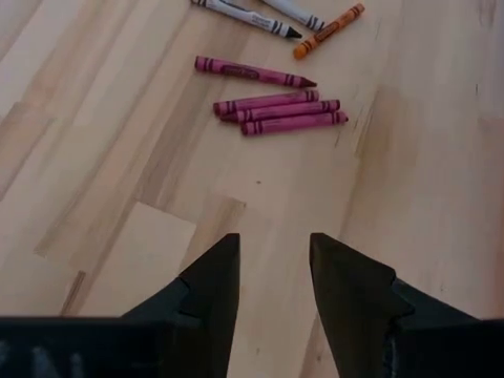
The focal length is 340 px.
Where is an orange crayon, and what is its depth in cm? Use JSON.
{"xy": [309, 45], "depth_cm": 26.7}
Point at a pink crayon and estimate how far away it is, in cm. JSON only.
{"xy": [279, 125], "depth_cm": 24.3}
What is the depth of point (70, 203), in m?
0.208
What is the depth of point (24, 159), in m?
0.209
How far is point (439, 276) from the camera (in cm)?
24.3
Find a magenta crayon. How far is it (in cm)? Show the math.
Pixel: (207, 64)
Opposite edges: (196, 62), (315, 83)
Apparent size = √((315 − 196)² + (83 − 62)²) = 121 px
True size ≈ 9.0 cm
Depth = focal length × true size ÷ apparent size = 340 × 9.0 ÷ 121 = 25.3 cm
